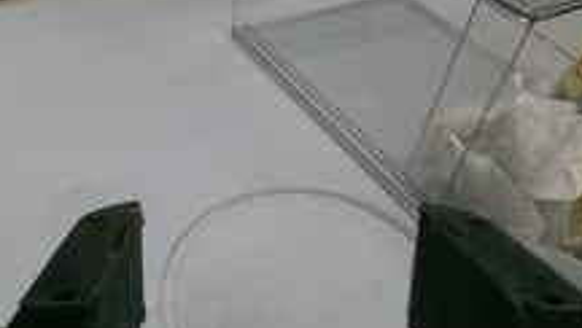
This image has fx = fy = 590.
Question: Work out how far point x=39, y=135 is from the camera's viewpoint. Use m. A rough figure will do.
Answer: 0.29

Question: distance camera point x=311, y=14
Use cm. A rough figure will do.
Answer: 31

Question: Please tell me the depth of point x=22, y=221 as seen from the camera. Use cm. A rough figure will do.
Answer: 25

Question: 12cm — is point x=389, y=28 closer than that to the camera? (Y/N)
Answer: N

